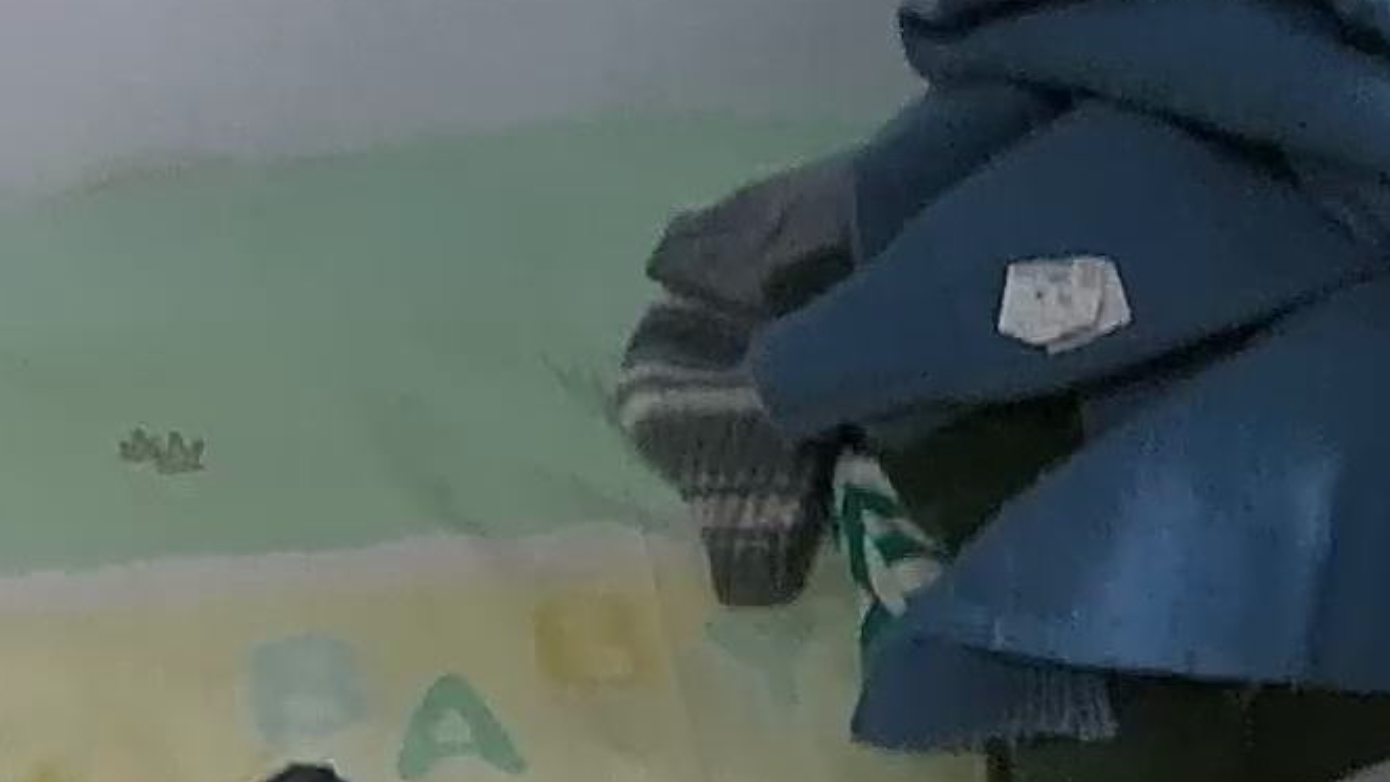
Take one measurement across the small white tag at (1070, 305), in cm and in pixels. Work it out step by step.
Physical size ≈ 3.3 cm
Opposite edges: (1001, 305), (1128, 305)
Size in pixels = 1128 - 1001 = 127 px
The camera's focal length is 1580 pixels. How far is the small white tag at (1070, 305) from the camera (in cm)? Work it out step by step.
Distance from the camera = focal length * physical size / size in pixels = 1580 * 3.3 / 127 = 41.1 cm
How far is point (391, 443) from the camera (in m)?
0.477
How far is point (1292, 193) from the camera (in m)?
0.403
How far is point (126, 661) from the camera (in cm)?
40.2
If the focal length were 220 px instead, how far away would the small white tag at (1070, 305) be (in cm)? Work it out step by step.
Distance from the camera = focal length * physical size / size in pixels = 220 * 3.3 / 127 = 5.7 cm
